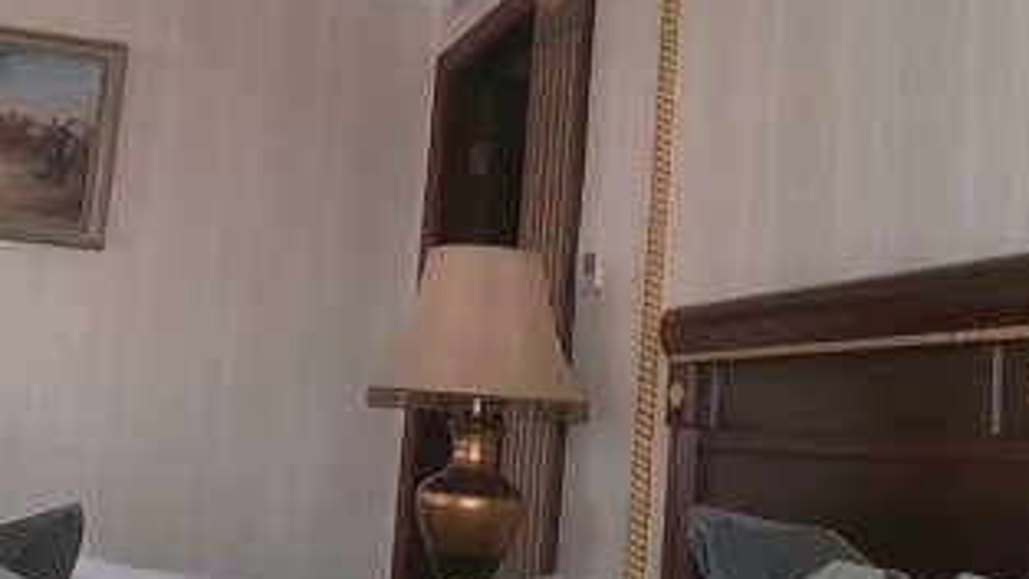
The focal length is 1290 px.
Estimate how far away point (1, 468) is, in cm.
351.8
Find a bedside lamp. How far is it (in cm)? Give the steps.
Position in the image: (478, 350)
Edges: (438, 246), (512, 536)
Span in the image = √((512 - 438)² + (536 - 246)²) = 299 px
True span ≈ 57.3 cm
Depth = focal length × true span / span in the image = 1290 × 57.3 / 299 = 247.2 cm
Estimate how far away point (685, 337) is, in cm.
203.3
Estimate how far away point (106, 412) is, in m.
3.599
